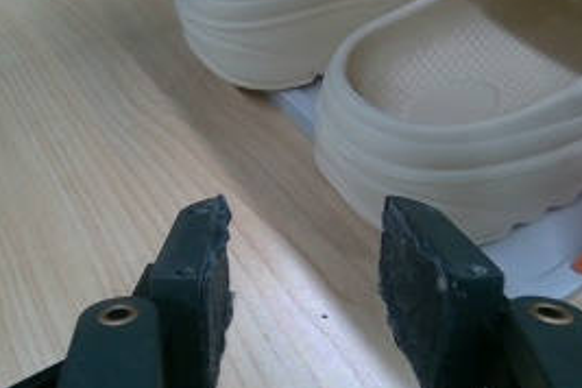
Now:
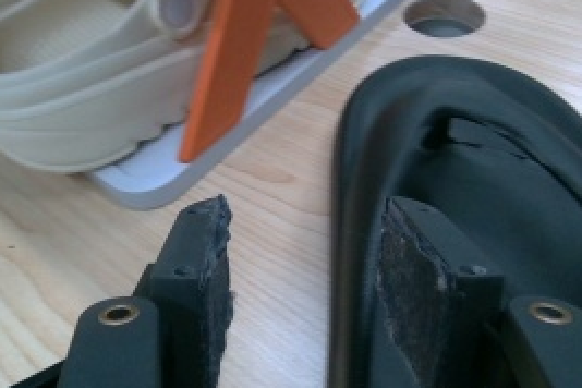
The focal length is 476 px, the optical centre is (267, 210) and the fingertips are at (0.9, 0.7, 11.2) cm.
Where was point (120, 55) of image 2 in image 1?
[570, 123]
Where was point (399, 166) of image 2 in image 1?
out of view
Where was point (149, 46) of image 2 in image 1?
out of view
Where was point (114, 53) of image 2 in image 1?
[565, 119]
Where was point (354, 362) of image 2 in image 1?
out of view
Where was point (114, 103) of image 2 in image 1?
[530, 182]
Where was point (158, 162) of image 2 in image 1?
[528, 255]
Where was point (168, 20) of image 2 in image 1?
out of view
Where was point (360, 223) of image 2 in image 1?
out of view
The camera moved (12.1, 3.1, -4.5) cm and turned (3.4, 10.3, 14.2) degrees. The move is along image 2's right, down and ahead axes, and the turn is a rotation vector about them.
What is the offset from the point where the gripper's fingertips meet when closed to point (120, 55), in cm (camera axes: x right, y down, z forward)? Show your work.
Match in image 1: (570, 123)
Lens distortion: small
With the camera's turn undone = (570, 123) rotated by (-3.4, -10.3, -14.2) degrees = (436, 103)
Parallax in x = 436 - 120 = 316 px
Pixels from centre = 436 - 267 = 169 px
Depth = (focal length * move right - pixels from centre * move ahead) / parallax = (476 * 12.1 - 169 * (-4.5)) / 316 = (5759.6 - (-760.5)) / 316 = 6520.1 / 316 = 20.6 cm
Right of the camera = (x - centre x) * depth / focal length = (120 - 267) * 20.6 / 476 = -6.4 cm
Down from the camera = (y - centre y) * depth / focal length = (55 - 210) * 20.6 / 476 = -6.7 cm
From the fingertips = (right, down, depth) - fingertips = (-6.4, -6.7, 20.6) - (0.9, 0.7, 11.2) = (-7.3, -7.4, 9.4) cm
If I closed now, would that point be between the fingertips? no
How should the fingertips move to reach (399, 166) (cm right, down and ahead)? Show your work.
Match in image 1: out of view, so can't triangulate
Estimated depth ≈ 20.9 cm
Right of the camera = (x - centre x) * depth / focal length = (399 - 267) * 20.9 / 476 = 5.8 cm
Down from the camera = (y - centre y) * depth / focal length = (166 - 210) * 20.9 / 476 = -1.9 cm
From the fingertips = (right, down, depth) - fingertips = (5.8, -1.9, 20.9) - (0.9, 0.7, 11.2) = (4.9, -2.6, 9.7) cm
If I closed now, would that point be between the fingertips? no
